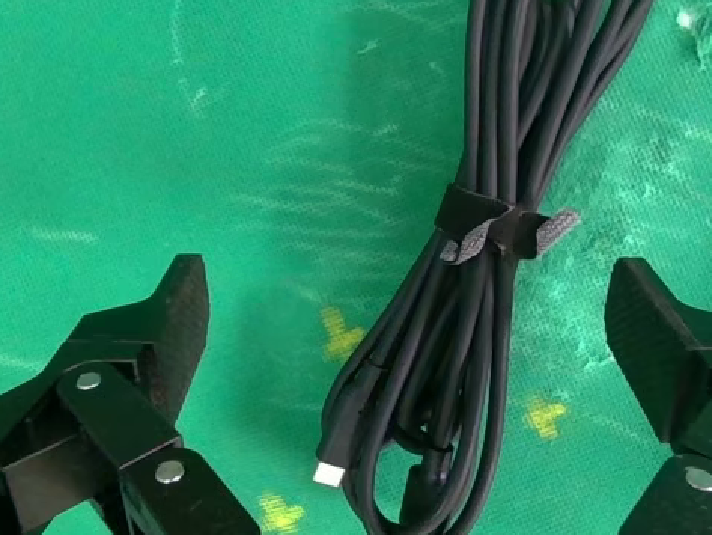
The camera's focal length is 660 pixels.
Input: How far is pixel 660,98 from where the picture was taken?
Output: 16.7 cm
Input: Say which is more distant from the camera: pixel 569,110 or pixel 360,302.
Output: pixel 360,302
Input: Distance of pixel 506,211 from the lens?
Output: 15.0 cm
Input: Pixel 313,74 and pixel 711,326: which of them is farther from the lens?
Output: pixel 313,74
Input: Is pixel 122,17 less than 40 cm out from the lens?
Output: yes
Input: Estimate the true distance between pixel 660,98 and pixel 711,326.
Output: 7.1 cm
